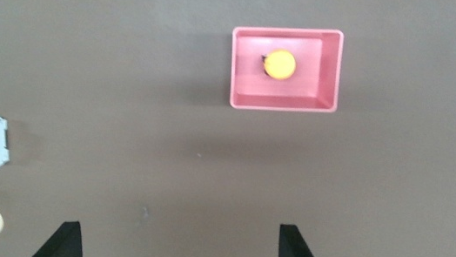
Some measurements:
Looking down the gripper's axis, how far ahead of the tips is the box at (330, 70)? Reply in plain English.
The forward distance from the fingertips along the tool axis to the box at (330, 70) is 31.9 cm.

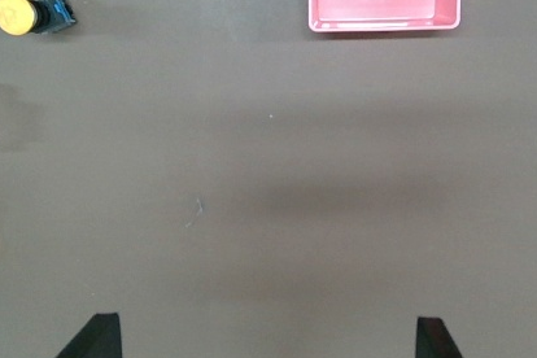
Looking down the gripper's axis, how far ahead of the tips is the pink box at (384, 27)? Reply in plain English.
The forward distance from the fingertips along the tool axis to the pink box at (384, 27) is 35.0 cm.

